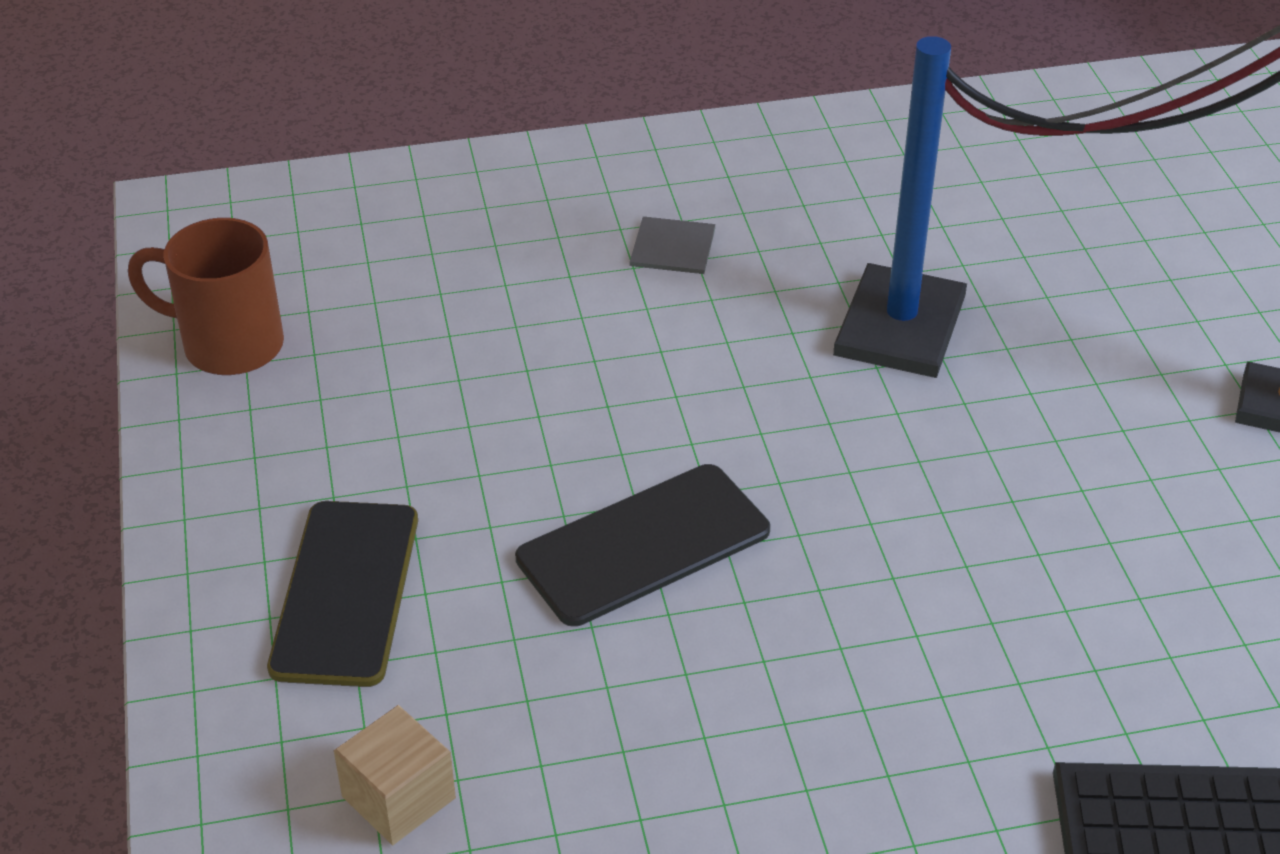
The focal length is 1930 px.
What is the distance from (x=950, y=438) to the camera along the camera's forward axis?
1.292 m

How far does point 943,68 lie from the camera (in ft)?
3.991

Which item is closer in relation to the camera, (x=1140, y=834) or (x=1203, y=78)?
(x=1140, y=834)

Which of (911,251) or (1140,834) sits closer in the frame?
(1140,834)

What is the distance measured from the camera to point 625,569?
3.924 feet

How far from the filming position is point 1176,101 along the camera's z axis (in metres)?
1.183

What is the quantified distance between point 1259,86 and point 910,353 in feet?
0.975

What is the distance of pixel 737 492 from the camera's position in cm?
124.4

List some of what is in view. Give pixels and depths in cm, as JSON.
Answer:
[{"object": "tile", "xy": [672, 245], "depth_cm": 143.7}, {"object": "block", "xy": [395, 774], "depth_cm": 103.9}]

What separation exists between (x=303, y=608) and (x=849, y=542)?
343 mm

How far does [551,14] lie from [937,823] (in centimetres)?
195.6

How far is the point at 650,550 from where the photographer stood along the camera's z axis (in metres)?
1.208

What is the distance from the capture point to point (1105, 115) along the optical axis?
1.566 metres

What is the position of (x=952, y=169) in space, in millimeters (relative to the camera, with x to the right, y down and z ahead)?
(245, -202, 1513)

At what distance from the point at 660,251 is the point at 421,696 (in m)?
0.439

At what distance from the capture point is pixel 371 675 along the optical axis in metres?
1.135

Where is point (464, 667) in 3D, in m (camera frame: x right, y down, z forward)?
(-0.105, 0.143, 1.150)
